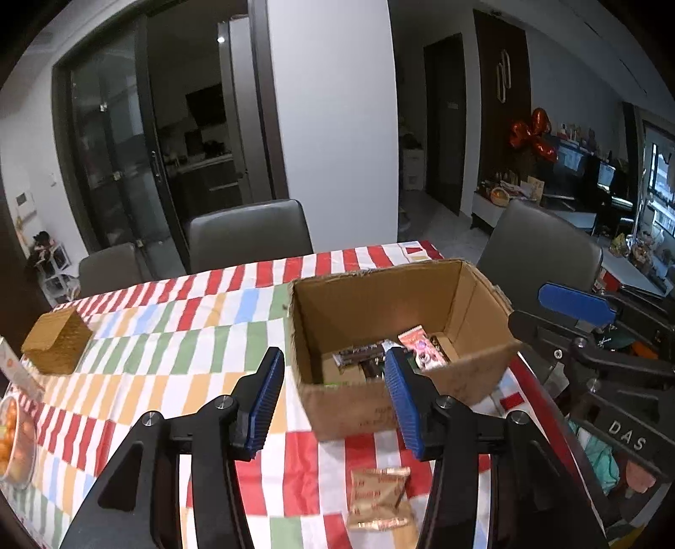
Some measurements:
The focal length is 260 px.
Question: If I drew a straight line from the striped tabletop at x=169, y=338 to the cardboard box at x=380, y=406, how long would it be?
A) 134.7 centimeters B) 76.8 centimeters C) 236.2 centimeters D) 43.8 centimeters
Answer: D

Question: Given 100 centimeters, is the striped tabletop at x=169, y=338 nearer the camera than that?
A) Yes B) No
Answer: A

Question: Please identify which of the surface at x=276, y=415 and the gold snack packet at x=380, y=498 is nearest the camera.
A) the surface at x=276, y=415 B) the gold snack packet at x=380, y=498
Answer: B

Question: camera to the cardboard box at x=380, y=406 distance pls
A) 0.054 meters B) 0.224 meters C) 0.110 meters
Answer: B

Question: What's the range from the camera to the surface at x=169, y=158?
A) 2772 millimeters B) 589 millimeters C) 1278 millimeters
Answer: A

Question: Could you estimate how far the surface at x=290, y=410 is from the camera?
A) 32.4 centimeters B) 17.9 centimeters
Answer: A

